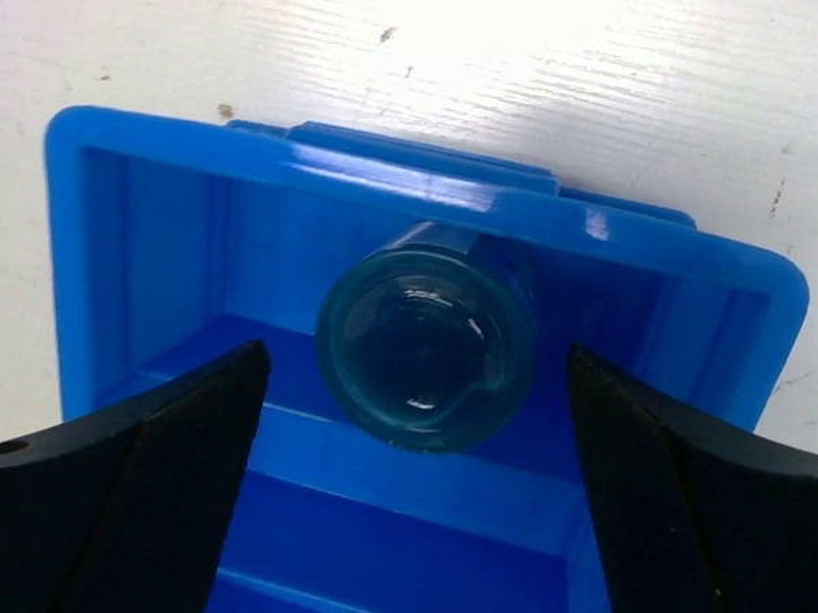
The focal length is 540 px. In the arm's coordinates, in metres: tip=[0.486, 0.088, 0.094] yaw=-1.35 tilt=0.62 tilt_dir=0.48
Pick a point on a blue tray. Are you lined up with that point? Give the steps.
Blue tray: pixel (205, 237)
Going straight down, the gripper lands at: (417, 349)
Gap right in the image ≈ -0.099 m
Gap up in the image ≈ 0.018 m
Image right, in the arm's axes = (cos(yaw), sin(yaw)) = (cos(-1.35), sin(-1.35)) = (0.219, -0.976)
Image up, in the arm's axes = (-sin(yaw), cos(yaw)) = (0.976, 0.219)
Move = gap right × image right + gap up × image up = -0.099 × (0.219, -0.976) + 0.018 × (0.976, 0.219) = (-0.004, 0.101) m
New position = tip + move = (0.486, 0.088) + (-0.004, 0.101) = (0.482, 0.189) m
Length of the move = √((-0.004)² + 0.101²) = 0.101 m
Lined up (within 0.02 m)? 0.101 ≥ 0.02, so no
